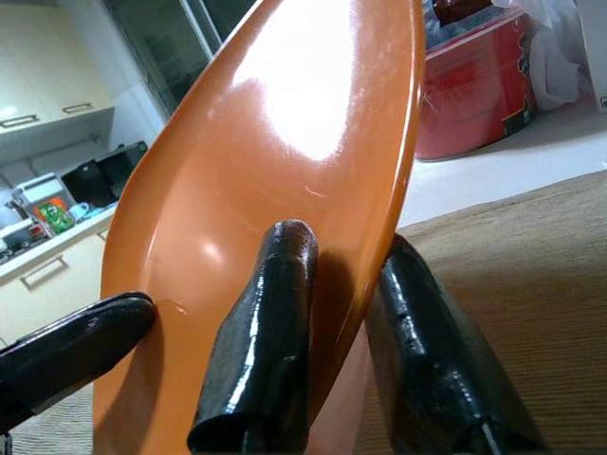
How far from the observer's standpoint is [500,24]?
0.869 ft

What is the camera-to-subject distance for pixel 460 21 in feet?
1.19

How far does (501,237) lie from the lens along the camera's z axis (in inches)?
6.77

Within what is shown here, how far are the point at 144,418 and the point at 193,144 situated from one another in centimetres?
15.6

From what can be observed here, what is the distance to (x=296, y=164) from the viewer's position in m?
0.15

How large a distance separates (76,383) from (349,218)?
0.13 metres

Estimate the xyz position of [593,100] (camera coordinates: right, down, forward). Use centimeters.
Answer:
(20.6, -8.7, 26.7)

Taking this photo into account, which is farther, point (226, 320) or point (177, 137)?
point (177, 137)

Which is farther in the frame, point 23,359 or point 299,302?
point 23,359

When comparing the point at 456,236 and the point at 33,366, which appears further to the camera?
the point at 456,236

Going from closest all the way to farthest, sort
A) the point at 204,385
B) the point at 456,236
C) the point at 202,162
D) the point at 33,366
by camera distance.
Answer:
1. the point at 204,385
2. the point at 33,366
3. the point at 456,236
4. the point at 202,162

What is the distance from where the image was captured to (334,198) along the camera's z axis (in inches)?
4.71

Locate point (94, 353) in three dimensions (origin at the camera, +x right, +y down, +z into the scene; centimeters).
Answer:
(-8.6, 5.4, 15.7)

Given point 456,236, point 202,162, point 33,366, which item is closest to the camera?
point 33,366

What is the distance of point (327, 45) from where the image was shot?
0.489 ft

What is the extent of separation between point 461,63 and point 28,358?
1.007 feet

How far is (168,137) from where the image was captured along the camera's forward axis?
25.8 centimetres

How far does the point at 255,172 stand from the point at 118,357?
0.337 ft

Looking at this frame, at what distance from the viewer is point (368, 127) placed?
116 millimetres

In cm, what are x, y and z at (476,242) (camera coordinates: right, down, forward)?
(8.2, 0.8, 17.8)

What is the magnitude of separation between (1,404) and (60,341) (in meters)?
0.03

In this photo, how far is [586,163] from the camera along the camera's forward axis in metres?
0.21

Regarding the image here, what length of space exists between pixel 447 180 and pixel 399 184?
0.21 meters
